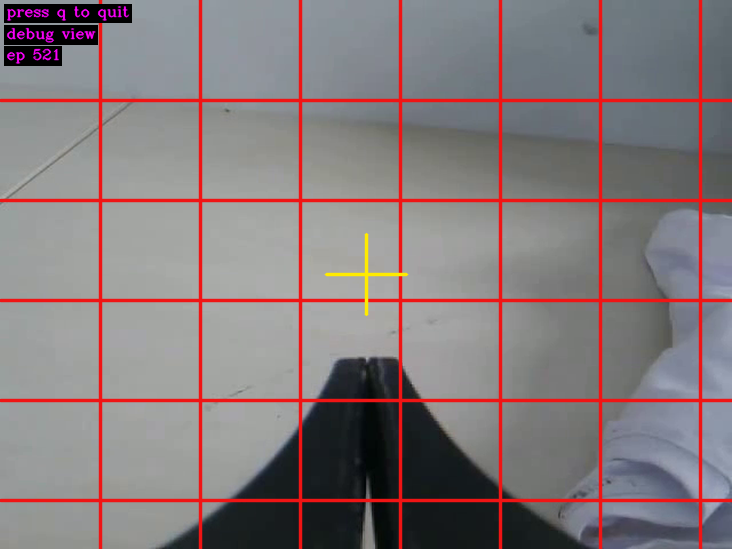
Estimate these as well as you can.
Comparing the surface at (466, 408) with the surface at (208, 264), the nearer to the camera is the surface at (466, 408).
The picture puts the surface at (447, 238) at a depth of 19.1 in.
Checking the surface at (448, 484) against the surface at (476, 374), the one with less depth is the surface at (448, 484).
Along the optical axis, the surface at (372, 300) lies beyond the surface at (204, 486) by 4.8 in.
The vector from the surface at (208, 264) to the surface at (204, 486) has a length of 7.5 in.
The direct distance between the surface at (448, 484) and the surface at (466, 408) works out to 10.9 in.
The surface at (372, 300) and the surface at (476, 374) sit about 3.8 in from each other.
